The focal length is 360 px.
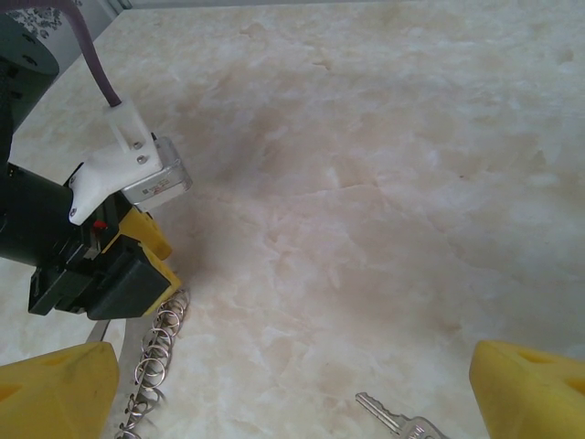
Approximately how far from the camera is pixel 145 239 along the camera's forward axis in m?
0.30

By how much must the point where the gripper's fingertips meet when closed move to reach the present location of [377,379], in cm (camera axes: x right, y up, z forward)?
(5.4, -6.5, 13.8)

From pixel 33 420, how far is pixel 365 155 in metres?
0.30

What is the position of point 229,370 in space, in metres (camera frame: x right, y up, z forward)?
(-0.047, -0.110, 0.266)

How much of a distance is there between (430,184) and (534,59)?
0.511 ft

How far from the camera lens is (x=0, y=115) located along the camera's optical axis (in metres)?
0.17

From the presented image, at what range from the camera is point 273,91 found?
41.3 centimetres

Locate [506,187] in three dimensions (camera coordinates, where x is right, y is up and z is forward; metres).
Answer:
(0.160, 0.027, 0.266)

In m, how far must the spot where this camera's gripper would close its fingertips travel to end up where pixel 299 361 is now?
0.17

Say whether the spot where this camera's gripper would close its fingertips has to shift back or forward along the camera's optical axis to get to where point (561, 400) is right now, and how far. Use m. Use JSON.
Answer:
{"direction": "back", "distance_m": 0.030}

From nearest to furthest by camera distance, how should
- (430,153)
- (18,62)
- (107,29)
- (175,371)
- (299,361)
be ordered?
(18,62) → (299,361) → (175,371) → (430,153) → (107,29)

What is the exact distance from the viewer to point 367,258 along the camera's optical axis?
0.27 metres

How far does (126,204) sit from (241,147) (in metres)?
0.14

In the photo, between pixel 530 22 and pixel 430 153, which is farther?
pixel 530 22

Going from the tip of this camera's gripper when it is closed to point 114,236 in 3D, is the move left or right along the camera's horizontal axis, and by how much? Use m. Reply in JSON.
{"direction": "left", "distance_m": 0.119}

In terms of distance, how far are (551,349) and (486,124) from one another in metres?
0.18

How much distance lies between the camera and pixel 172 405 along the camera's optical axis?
0.877 feet

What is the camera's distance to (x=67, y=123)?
1.775ft

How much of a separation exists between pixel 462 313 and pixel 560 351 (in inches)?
2.16

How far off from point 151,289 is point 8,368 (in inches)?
7.27

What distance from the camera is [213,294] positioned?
30.4 cm

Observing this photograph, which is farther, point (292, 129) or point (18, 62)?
point (292, 129)

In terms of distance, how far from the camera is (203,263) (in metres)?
0.32

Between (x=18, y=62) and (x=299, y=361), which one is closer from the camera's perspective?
(x=18, y=62)

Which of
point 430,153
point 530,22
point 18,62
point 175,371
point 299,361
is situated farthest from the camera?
point 530,22

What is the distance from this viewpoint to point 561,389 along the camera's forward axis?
0.07 meters

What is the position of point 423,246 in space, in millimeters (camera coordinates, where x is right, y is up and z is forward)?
(97, -17, 265)
